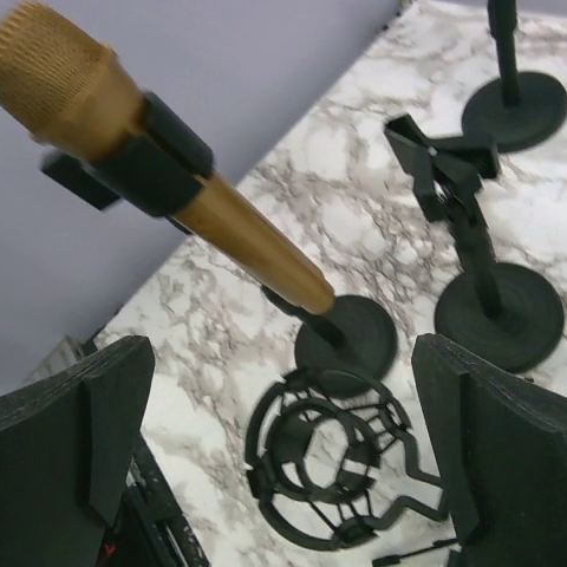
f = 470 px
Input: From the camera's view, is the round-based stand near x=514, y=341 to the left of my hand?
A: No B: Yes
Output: A
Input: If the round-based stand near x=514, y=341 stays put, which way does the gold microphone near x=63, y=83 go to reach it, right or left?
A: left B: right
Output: B
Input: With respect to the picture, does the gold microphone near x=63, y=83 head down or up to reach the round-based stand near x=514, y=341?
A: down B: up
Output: A
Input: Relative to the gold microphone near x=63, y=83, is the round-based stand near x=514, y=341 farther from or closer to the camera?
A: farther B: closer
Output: A
